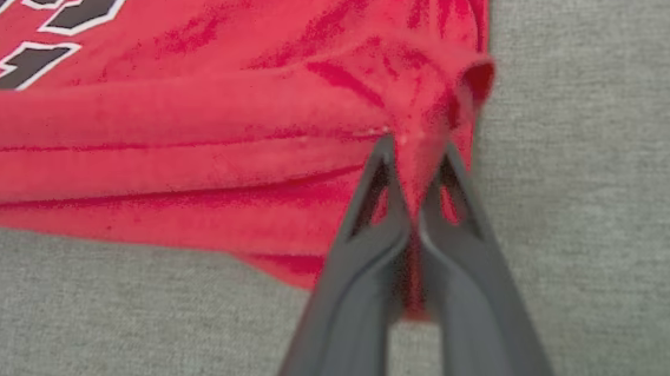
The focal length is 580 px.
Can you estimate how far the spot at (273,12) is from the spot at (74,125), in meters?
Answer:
0.072 meters
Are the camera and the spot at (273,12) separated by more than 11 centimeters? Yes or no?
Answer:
Yes
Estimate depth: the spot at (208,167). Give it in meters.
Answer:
0.169 meters
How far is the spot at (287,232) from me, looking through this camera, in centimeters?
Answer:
16.8 centimeters
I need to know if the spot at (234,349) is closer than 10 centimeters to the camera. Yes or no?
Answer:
No
